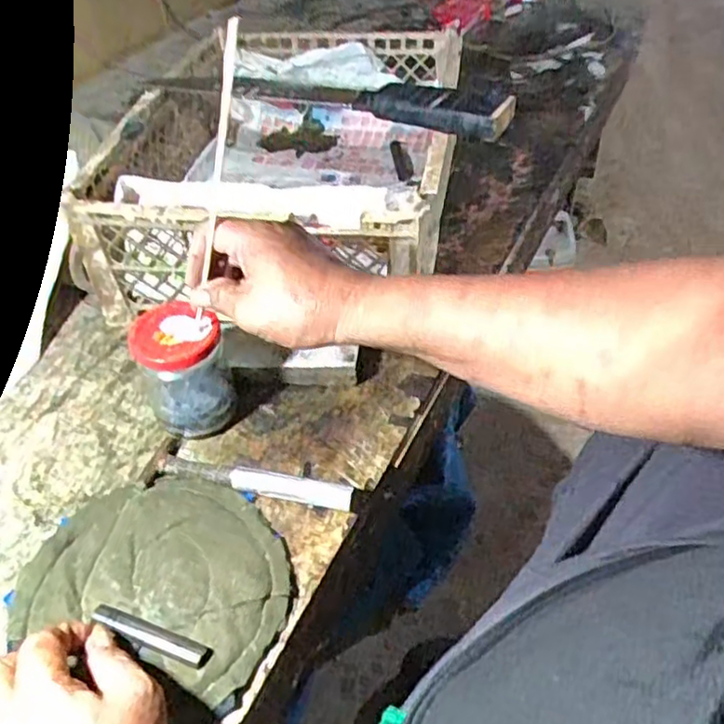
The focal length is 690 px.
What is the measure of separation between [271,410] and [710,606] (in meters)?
0.373

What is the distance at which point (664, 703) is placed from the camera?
0.769 ft

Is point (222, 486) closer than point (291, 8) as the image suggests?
Yes

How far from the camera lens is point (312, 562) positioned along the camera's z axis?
46.7cm

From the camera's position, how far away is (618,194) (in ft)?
5.076

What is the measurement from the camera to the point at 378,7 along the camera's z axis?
1197mm

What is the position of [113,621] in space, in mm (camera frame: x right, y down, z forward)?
(-155, 162, 430)

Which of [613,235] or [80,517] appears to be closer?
[80,517]

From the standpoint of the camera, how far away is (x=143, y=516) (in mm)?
488

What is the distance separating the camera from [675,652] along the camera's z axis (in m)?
0.251

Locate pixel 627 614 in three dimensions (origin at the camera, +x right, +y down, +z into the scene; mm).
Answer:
(110, 105, 285)

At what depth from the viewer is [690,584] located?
284 millimetres

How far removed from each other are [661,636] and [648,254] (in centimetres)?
148.6

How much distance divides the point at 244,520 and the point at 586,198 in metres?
1.272

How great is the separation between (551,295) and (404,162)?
0.472 meters

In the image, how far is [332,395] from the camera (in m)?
0.575

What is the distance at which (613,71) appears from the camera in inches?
40.08

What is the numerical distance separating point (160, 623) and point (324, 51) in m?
0.665

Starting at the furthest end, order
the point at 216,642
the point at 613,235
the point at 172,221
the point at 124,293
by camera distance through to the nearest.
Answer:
the point at 613,235 → the point at 124,293 → the point at 172,221 → the point at 216,642

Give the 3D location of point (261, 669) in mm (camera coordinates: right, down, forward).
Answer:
(-60, 186, 415)

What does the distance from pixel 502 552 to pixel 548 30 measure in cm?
84.9

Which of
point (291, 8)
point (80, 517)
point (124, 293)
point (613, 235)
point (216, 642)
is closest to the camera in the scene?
point (216, 642)
